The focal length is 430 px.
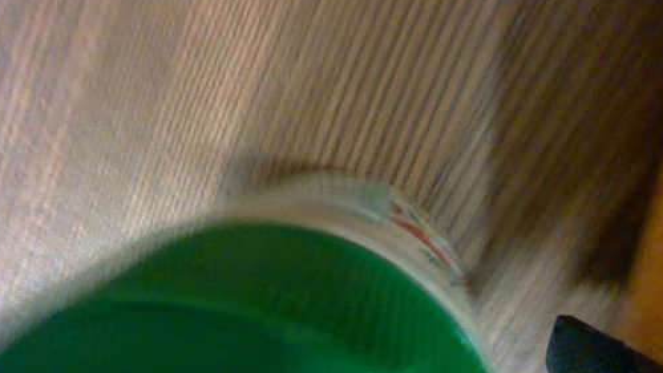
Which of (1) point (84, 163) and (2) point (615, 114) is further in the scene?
(1) point (84, 163)

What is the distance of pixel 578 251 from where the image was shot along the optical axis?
104 millimetres

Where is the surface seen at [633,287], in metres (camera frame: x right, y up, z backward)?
(0.068, -0.023, -0.096)

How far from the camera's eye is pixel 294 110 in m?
0.111

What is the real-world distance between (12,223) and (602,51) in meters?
0.169

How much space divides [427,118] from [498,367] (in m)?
0.067

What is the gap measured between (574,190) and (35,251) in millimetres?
153

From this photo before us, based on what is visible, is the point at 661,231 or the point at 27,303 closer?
the point at 661,231

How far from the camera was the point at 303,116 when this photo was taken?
4.38 inches

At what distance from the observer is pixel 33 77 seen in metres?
0.125

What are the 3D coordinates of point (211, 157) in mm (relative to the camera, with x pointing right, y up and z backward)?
(-33, 8, -118)

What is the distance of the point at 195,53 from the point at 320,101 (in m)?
0.036

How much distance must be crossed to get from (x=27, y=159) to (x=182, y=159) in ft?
0.164

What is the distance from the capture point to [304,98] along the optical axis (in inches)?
4.35

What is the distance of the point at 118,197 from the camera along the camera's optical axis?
125 mm

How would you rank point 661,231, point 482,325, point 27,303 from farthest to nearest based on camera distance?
point 27,303
point 482,325
point 661,231

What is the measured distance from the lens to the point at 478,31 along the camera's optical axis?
0.330 ft

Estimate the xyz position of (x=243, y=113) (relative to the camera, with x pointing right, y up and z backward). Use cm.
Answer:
(-2.3, 1.9, -11.5)

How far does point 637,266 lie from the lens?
0.313ft

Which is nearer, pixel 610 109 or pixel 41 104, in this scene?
pixel 610 109

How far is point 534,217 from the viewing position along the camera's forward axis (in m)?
0.104

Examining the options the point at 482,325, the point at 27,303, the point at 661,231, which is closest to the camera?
the point at 661,231

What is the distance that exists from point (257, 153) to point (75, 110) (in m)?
0.056
